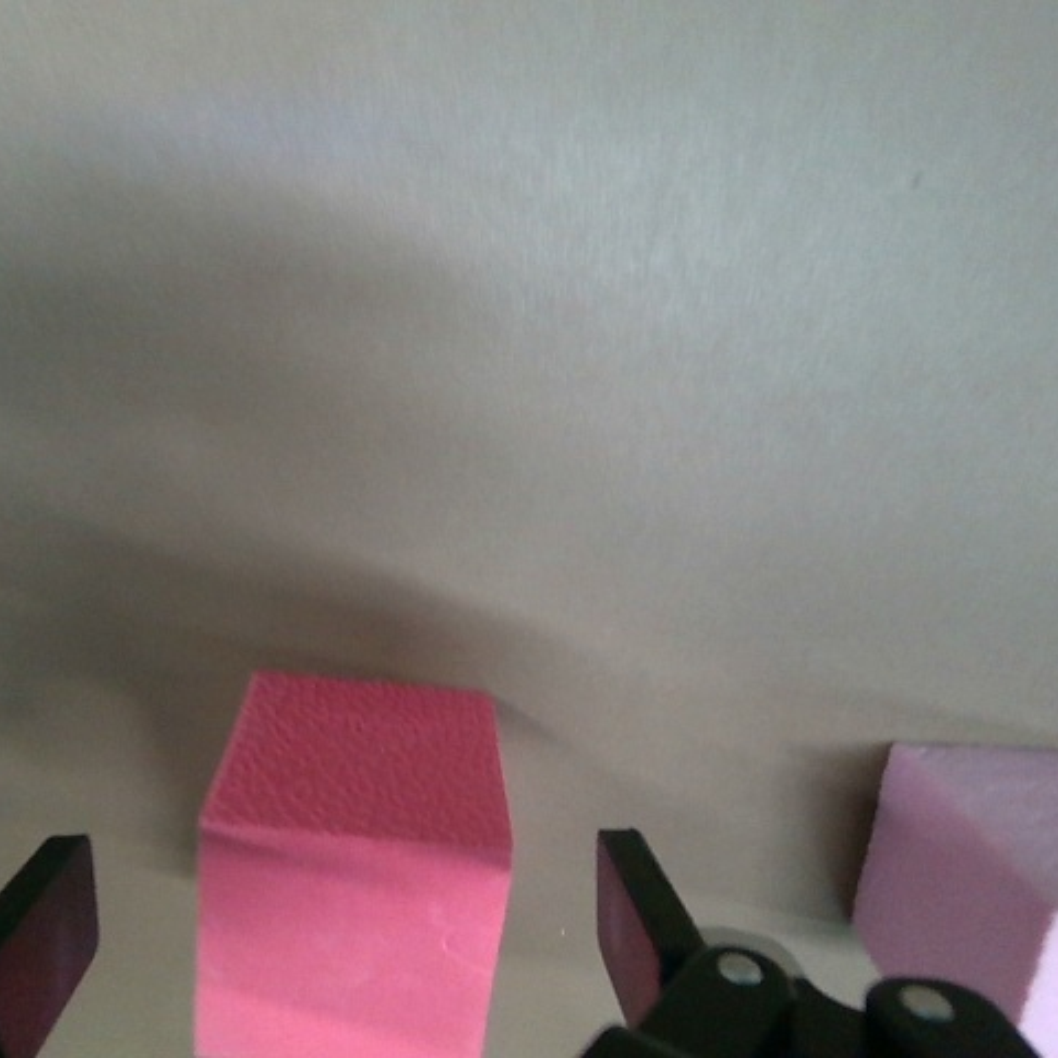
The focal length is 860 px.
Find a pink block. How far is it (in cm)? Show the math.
Pixel: (358, 827)
Opposite edges: (201, 864), (510, 872)
Span in the image = √((510 - 201)² + (872 - 864)²) = 309 px
Physical span ≈ 5.5 cm
Depth = focal length · physical span / span in the image = 860 · 5.5 / 309 = 15.3 cm
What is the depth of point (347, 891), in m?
0.154
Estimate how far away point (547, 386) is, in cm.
18.7
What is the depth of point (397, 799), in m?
0.168
